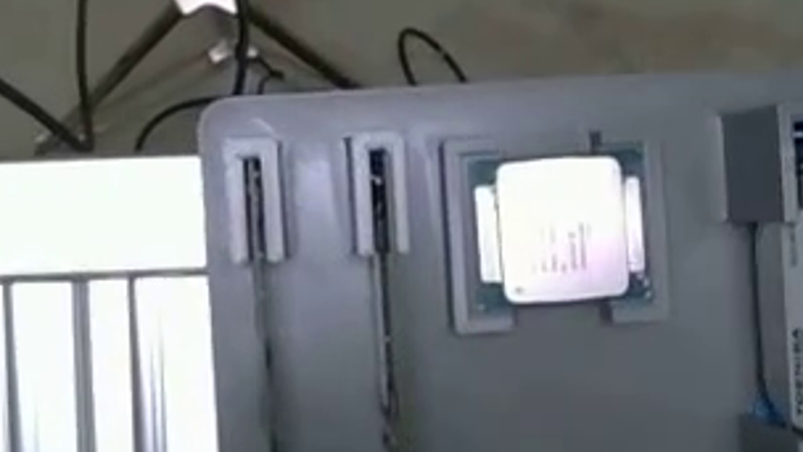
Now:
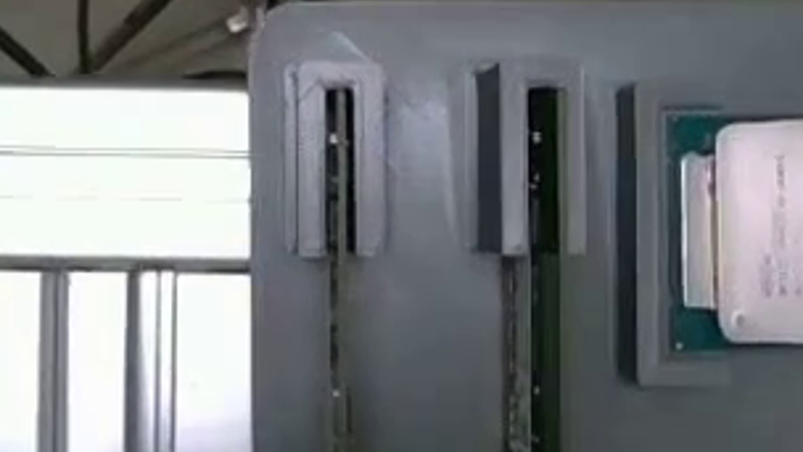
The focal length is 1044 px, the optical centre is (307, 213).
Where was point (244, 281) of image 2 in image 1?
[204, 281]
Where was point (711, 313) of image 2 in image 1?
[500, 285]
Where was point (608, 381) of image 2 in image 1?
[441, 332]
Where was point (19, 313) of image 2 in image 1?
[58, 311]
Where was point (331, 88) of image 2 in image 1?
[246, 158]
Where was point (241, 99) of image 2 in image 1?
[195, 161]
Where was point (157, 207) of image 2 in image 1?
[144, 236]
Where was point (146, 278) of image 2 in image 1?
[140, 282]
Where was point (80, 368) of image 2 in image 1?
[99, 345]
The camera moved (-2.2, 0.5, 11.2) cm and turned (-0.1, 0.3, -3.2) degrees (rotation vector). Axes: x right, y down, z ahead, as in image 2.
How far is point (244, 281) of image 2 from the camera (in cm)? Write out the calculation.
Same point in image 1: (204, 281)
Lens distortion: small
Corrected for the turn = (204, 281) rotated by (0.1, -0.3, 3.2) degrees = (195, 273)
Disparity in x = 195 - 244 = -49 px
Pixels from centre = 195 - 307 = -112 px
Depth = (focal length * move right - pixels from centre * move ahead) / disparity = (1044 * (-2.2) - (-112) * 11.2) / (-49) = (-2296.8 - (-1254.4)) / (-49) = -1042.4 / (-49) = 21.3 cm
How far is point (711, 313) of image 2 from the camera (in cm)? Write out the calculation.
Same point in image 1: (500, 285)
Lens distortion: small
Corrected for the turn = (500, 285) rotated by (0.1, -0.3, 3.2) degrees = (490, 294)
Disparity in x = 490 - 711 = -221 px
Pixels from centre = 490 - 307 = 183 px
Depth = (focal length * move right - pixels from centre * move ahead) / disparity = (1044 * (-2.2) - 183 * 11.2) / (-221) = (-2296.8 - 2049.6) / (-221) = -4346.4 / (-221) = 19.7 cm
